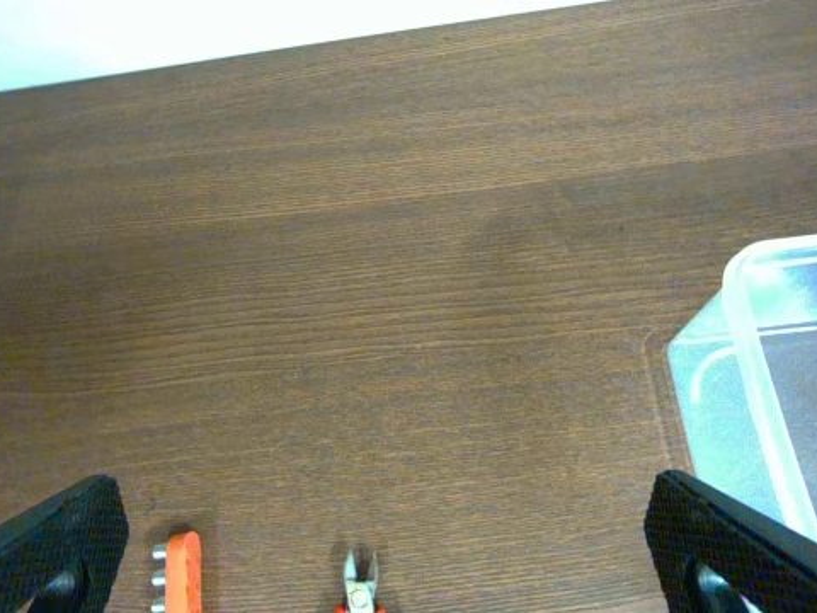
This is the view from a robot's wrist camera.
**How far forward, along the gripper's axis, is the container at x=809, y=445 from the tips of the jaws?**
15.1 cm more.

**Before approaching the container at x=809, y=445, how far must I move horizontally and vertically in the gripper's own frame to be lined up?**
Go 21.6 cm right and 11.4 cm down.

